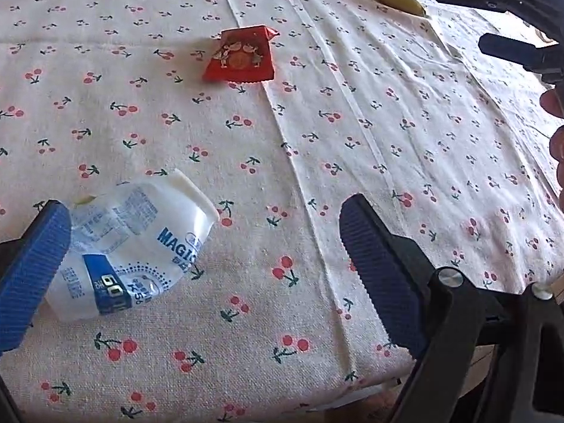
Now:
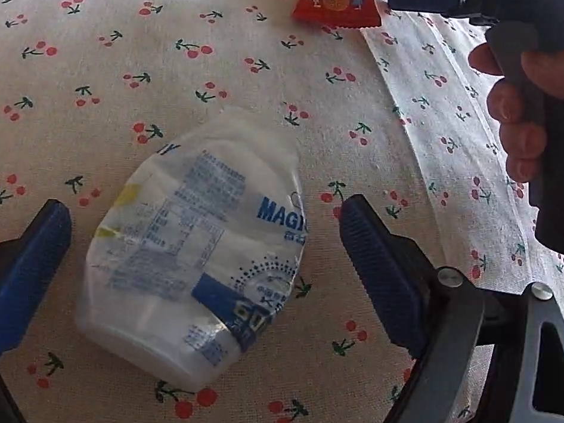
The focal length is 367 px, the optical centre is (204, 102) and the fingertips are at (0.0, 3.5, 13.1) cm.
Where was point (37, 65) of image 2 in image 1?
[9, 124]
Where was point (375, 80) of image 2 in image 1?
[269, 122]
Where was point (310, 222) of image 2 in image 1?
[204, 230]
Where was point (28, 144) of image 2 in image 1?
[6, 180]
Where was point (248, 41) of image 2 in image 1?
[165, 100]
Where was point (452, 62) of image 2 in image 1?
[349, 100]
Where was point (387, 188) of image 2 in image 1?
[270, 204]
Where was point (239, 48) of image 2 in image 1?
[158, 106]
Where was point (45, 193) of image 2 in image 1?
[21, 211]
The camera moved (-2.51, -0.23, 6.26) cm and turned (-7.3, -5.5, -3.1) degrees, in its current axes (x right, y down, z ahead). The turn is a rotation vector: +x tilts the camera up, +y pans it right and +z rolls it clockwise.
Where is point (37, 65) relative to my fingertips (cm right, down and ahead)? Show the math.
Same point in image 1: (9, 124)
Lens distortion: too large to triangulate
Estimated depth ≈ 16.4 cm
Right of the camera ≈ -8.1 cm
Down from the camera ≈ -1.8 cm
From the fingertips = (right, down, depth) − fingertips = (-8.1, -1.8, 16.4) − (0.0, 3.5, 13.1) = (-8.1, -5.3, 3.3) cm
Between the fingers? no
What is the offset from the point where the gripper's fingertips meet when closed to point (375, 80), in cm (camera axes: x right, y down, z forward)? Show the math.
Same point in image 1: (269, 122)
Lens distortion: too large to triangulate
Estimated depth ≈ 18.9 cm
Right of the camera ≈ 9.6 cm
Down from the camera ≈ -1.3 cm
From the fingertips = (right, down, depth) − fingertips = (9.6, -1.3, 18.9) − (0.0, 3.5, 13.1) = (9.6, -4.8, 5.8) cm
Between the fingers? no
